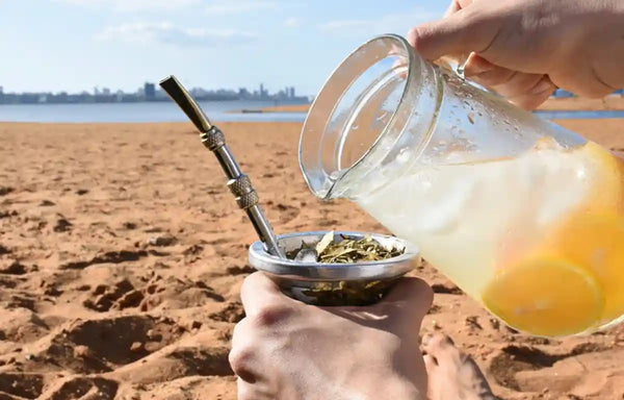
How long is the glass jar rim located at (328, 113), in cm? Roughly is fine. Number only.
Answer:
10
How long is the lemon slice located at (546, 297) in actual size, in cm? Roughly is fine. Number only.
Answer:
7
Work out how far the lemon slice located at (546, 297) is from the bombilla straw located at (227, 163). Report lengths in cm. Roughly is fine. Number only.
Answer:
19
